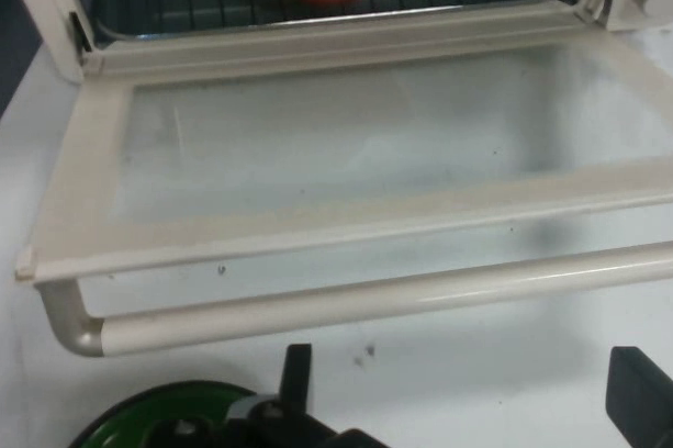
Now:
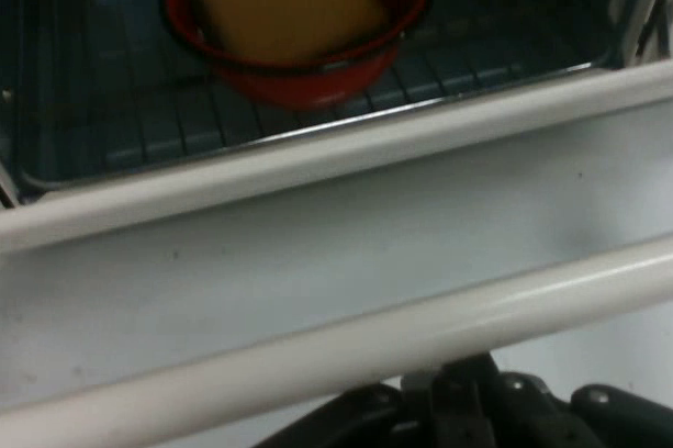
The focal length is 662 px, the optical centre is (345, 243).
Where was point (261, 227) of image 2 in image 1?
[270, 89]
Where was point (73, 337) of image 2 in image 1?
[125, 149]
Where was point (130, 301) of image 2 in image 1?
[167, 130]
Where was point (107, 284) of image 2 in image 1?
[150, 115]
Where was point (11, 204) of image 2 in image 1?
[89, 47]
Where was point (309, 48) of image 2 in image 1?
out of view
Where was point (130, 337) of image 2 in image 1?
[166, 156]
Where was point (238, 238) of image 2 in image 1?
[251, 95]
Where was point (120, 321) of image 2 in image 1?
[159, 143]
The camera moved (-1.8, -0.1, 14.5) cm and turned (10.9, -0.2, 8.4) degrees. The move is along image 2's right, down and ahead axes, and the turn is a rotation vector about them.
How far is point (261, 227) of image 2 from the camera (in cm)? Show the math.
Match in image 1: (270, 89)
Lens distortion: small
Without the rotation = (270, 89) rotated by (-10.9, 0.2, -8.4) degrees = (262, 229)
Shift in y = 229 - 227 = 2 px, too small to triangulate
Depth by eye ≈ 41.7 cm
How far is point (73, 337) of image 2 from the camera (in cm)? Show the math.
Match in image 1: (125, 149)
Lens distortion: small
Without the rotation = (125, 149) rotated by (-10.9, 0.2, -8.4) degrees = (126, 308)
Shift in x = 126 - 73 = 53 px
Pixels from centre = 126 - 345 = -219 px
Depth = (focal length * move right - pixels from centre * move ahead) / shift = (662 * (-1.8) - (-219) * 14.5) / 53 = (-1191.6 - (-3175.5)) / 53 = 1983.9 / 53 = 37.4 cm
